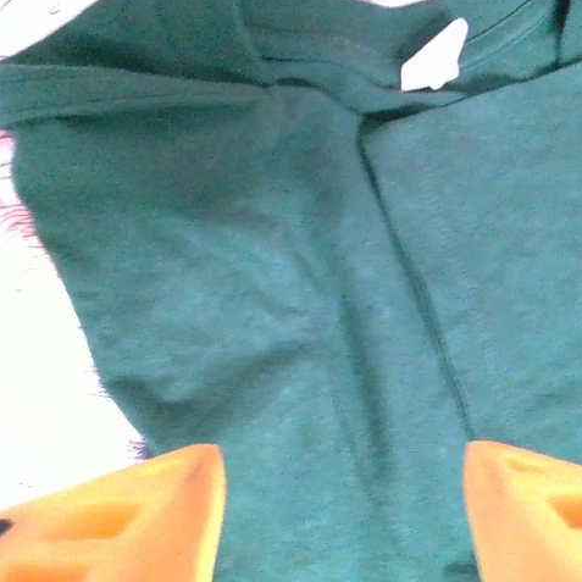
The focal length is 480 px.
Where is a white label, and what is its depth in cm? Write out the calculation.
Position in the image: (436, 57)
Edge pixels: (425, 45), (454, 79)
Size in pixels = sqrt((454 - 425)^2 + (79 - 45)^2) = 45 px
Physical size ≈ 1.7 cm
Distance = focal length * physical size / size in pixels = 480 * 1.7 / 45 = 18.1 cm
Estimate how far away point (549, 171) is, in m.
0.20
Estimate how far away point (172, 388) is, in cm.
15.4
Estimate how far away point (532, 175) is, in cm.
20.0
